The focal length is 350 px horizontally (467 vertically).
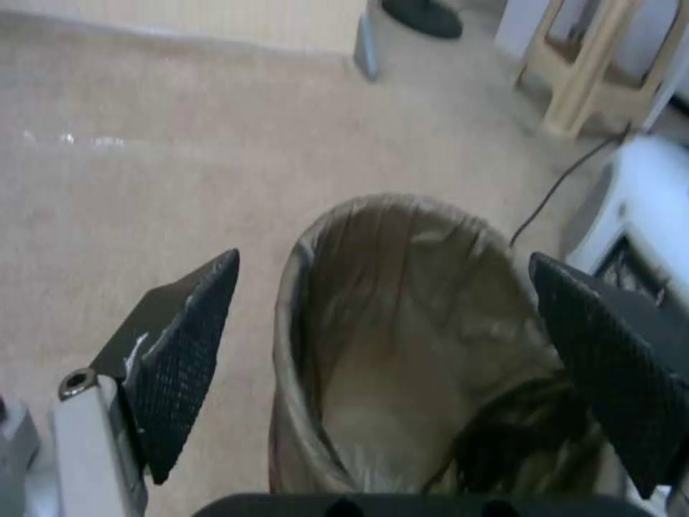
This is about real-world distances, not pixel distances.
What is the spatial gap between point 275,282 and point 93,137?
0.427m

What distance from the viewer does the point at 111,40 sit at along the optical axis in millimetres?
875

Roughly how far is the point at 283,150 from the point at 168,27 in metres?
0.483

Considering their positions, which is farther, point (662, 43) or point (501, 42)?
point (501, 42)

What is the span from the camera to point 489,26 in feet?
5.926

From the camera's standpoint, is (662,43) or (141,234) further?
(662,43)

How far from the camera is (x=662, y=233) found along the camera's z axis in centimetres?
55.7

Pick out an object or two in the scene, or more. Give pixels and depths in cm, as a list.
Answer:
- trash can [402, 345]: 40.1 cm

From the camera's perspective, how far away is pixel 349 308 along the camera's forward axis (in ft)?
1.195

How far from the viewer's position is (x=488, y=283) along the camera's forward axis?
0.338 m

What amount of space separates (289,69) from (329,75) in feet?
0.394

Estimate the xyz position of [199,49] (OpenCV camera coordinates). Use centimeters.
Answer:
(-39.5, -43.7, 95.2)

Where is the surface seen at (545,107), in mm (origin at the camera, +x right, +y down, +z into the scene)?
(762, -441, 1319)

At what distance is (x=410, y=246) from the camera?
337 mm

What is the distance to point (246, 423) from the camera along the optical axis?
1.465ft

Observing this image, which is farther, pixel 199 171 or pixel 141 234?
pixel 199 171

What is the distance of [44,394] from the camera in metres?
0.407

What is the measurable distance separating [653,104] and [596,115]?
0.182 m
